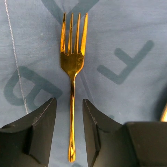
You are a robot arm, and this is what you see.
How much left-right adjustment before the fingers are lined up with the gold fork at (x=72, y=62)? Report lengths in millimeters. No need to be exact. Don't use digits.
Four millimetres right.
